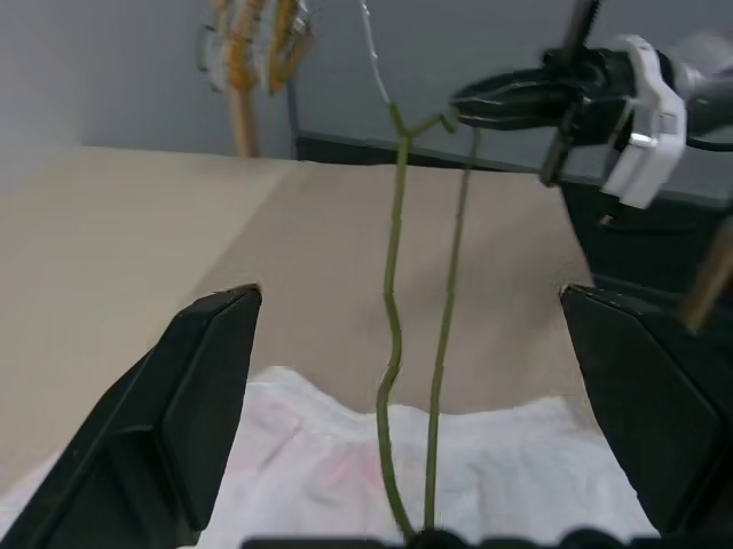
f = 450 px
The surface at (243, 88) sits 22.5 in from the camera.
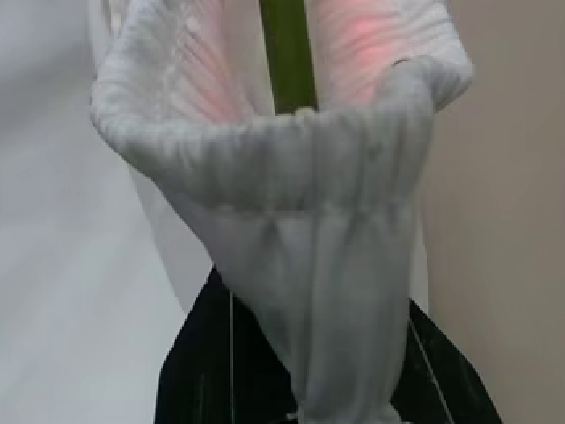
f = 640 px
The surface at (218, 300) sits 2.8 in from the camera.
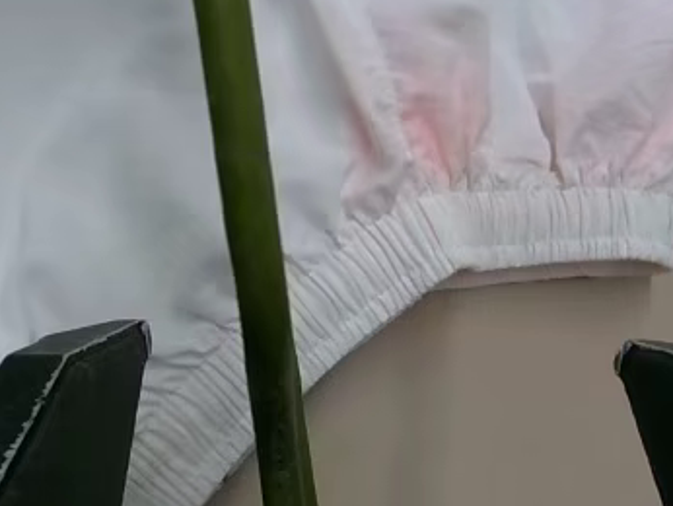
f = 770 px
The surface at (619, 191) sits 10.7 in from the camera.
